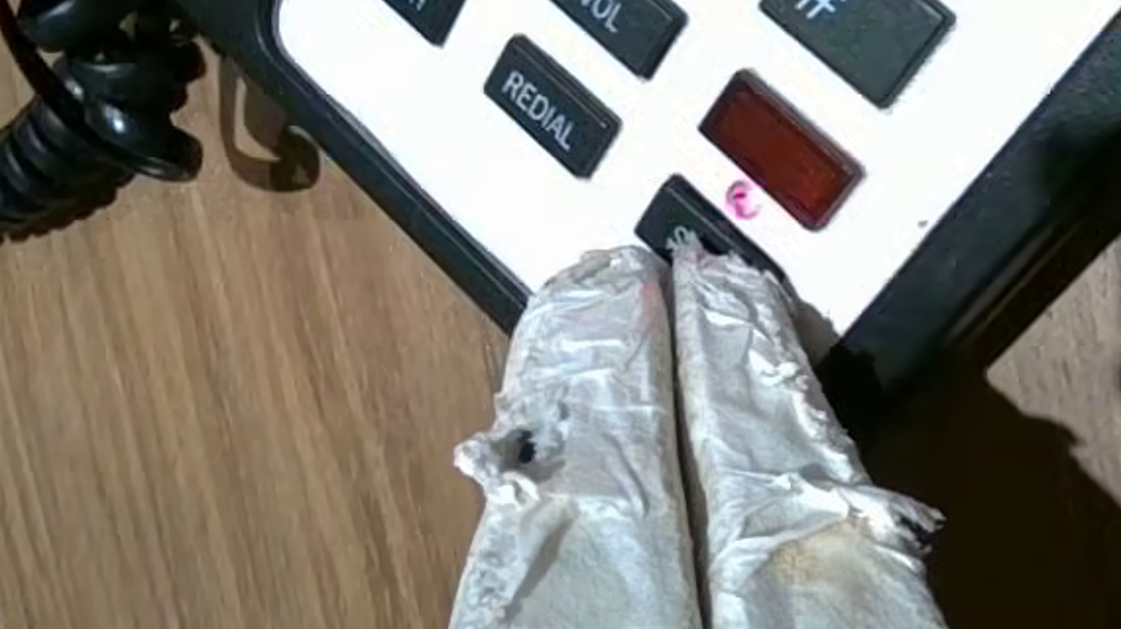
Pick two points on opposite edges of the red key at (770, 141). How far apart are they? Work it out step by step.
Actual size ≈ 1.5 cm
Edges: (720, 97), (839, 203)
Size in the image = √((839 - 720)² + (203 - 97)²) = 159 px
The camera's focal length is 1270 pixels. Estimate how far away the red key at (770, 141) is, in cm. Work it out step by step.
Depth = focal length · actual size / size in the image = 1270 · 1.5 / 159 = 12.0 cm
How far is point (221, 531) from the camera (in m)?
0.208
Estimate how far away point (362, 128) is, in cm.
14.2
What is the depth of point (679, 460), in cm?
10.1
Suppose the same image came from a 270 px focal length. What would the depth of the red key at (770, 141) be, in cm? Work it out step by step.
Depth = focal length · actual size / size in the image = 270 · 1.5 / 159 = 2.5 cm
